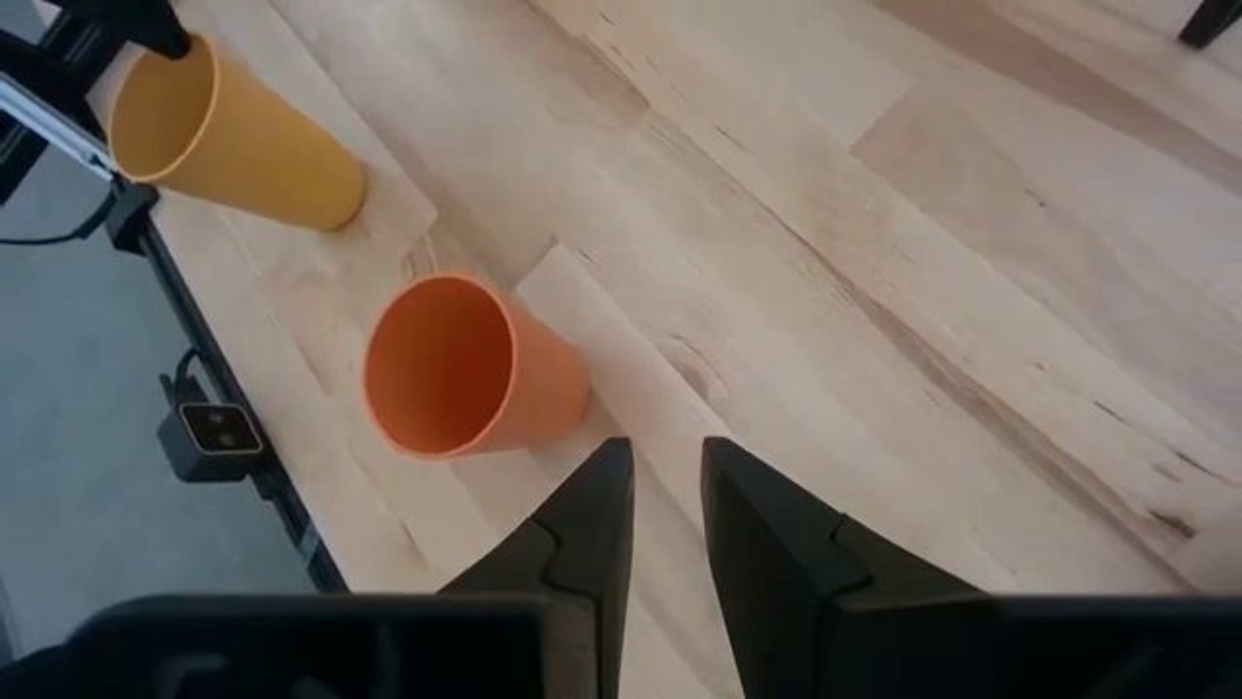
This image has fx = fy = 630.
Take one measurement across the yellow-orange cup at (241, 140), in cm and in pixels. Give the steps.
Real span ~ 7.4 cm
Edges: (224, 205), (258, 80)
Span in pixels = sqrt((258 - 224)**2 + (205 - 80)**2) = 130 px
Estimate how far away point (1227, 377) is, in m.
0.25
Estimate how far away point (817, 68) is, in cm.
33.2
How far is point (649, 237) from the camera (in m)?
0.35
